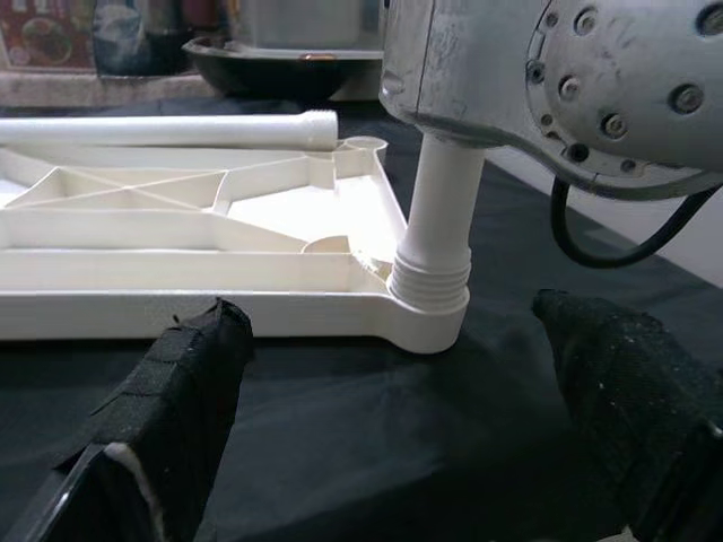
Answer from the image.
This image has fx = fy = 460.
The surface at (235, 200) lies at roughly 0.44 meters from the camera.
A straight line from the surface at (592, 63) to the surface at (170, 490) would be 0.14 meters long.
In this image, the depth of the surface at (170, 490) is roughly 0.07 meters.
